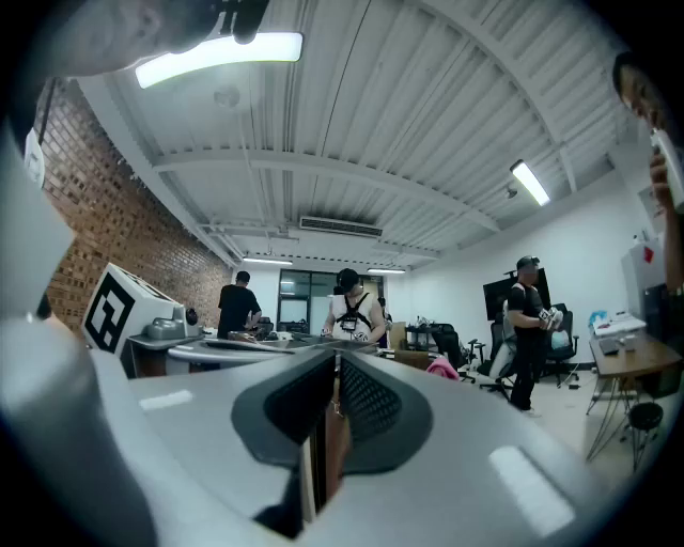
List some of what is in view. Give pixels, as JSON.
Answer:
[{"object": "cloth", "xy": [441, 368]}]

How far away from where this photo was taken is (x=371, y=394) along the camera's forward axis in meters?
0.068
